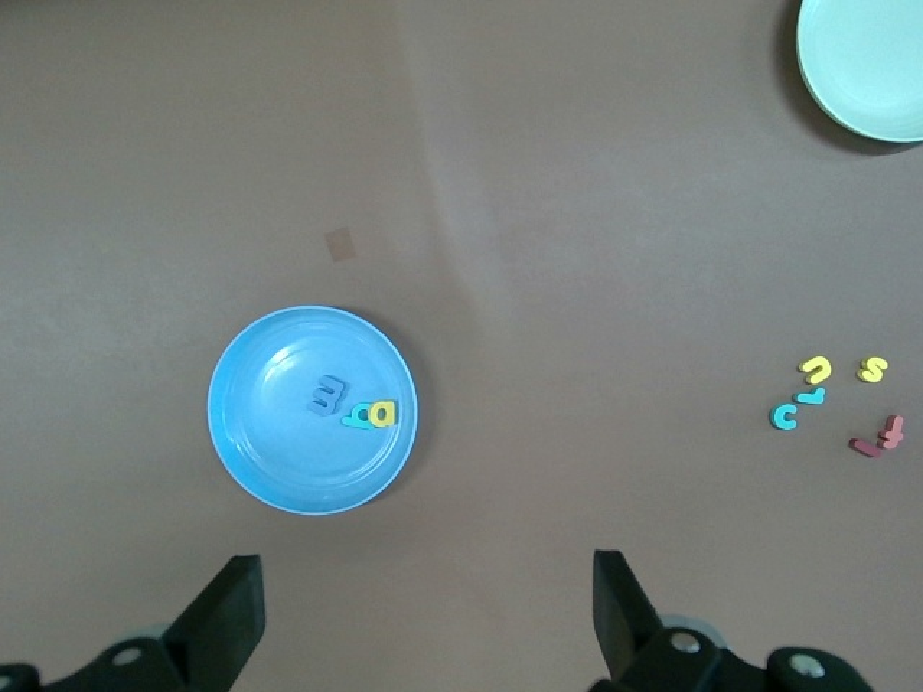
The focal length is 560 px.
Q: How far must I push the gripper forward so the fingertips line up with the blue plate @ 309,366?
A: In the gripper's forward direction, the gap from the tips to the blue plate @ 309,366 measures 376 millimeters.
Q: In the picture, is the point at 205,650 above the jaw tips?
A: No.
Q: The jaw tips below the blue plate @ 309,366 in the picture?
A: Yes.
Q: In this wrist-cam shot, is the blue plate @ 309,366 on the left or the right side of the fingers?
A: The side of the gripper that the blue plate @ 309,366 is on is the left.
